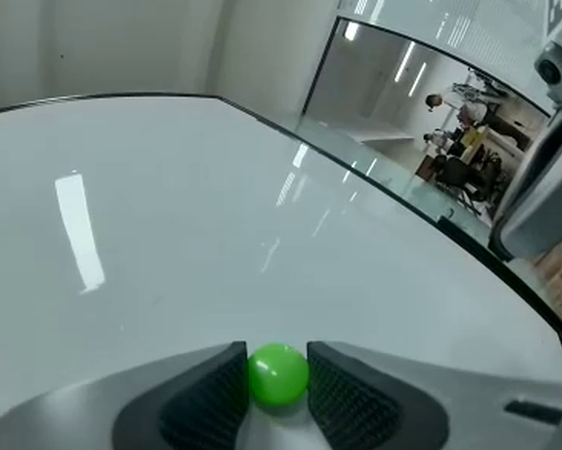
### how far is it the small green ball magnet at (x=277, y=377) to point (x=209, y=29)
2930 millimeters.

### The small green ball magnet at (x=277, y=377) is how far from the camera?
93 millimeters.

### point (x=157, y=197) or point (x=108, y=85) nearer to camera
Point (x=157, y=197).

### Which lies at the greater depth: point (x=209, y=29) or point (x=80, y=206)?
Point (x=209, y=29).

